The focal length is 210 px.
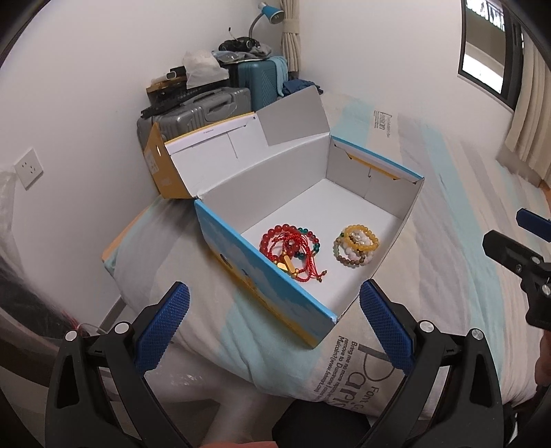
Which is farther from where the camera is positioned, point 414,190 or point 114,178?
point 114,178

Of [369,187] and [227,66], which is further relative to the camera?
[227,66]

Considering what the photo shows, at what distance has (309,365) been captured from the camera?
232 mm

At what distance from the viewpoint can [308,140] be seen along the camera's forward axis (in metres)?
0.397

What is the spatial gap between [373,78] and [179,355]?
167.4 cm

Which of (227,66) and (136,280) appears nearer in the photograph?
(136,280)

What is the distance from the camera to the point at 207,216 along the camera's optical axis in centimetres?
25.5

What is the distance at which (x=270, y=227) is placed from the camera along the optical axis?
391 mm

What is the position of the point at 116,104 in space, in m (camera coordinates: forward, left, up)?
(0.501, 0.557, 0.431)

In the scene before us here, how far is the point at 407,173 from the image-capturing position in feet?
1.129

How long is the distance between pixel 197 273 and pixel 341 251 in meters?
0.241

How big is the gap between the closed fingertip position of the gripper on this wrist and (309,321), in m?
0.097

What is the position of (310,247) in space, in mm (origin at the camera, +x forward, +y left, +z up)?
(356, -63, -36)

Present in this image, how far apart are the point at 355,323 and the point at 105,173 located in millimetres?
859

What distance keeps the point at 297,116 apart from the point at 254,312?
1.454 ft

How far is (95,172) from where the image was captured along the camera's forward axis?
1.745ft

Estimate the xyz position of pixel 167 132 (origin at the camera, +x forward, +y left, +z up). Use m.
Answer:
(0.558, 0.334, 0.295)

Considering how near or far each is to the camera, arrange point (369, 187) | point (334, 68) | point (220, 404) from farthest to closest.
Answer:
point (334, 68)
point (220, 404)
point (369, 187)

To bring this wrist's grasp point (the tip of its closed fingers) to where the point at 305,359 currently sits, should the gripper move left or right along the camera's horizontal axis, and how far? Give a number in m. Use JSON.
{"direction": "right", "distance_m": 0.042}

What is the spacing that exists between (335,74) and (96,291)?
165.6 centimetres

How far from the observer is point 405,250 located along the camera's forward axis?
35.5 centimetres

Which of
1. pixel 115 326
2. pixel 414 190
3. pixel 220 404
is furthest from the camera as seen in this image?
pixel 220 404

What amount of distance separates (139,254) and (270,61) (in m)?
1.028

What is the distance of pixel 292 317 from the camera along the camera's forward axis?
22.7cm

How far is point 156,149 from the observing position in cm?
27.5

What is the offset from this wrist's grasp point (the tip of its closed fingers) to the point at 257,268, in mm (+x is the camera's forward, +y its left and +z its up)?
(92, 18, -10)

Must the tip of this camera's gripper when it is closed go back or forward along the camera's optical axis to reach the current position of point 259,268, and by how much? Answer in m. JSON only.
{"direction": "forward", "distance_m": 0.089}
